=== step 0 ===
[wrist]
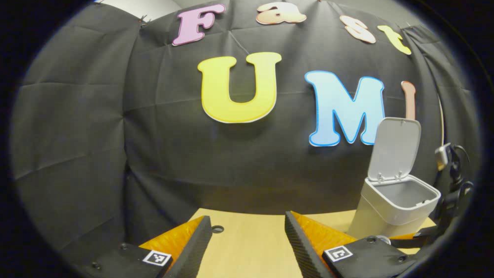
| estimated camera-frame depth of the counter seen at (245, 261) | 14.2in |
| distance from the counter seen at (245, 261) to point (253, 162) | 16.5in |
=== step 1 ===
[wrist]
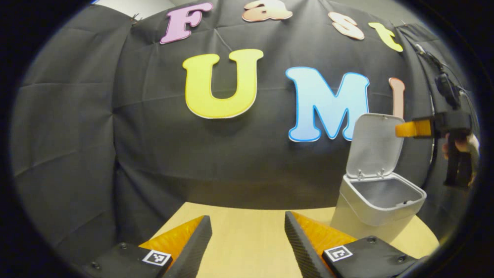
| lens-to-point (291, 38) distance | 22.0in |
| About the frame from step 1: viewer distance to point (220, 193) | 25.9in |
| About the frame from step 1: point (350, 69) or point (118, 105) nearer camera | Point (350, 69) |
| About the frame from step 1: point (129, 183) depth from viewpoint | 27.2in |
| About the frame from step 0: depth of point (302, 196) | 23.6in |
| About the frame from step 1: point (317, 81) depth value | 21.7in |
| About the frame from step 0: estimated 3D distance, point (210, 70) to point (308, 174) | 25.1in |
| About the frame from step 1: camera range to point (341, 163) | 23.3in |
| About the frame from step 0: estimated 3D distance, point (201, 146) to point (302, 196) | 19.3in |
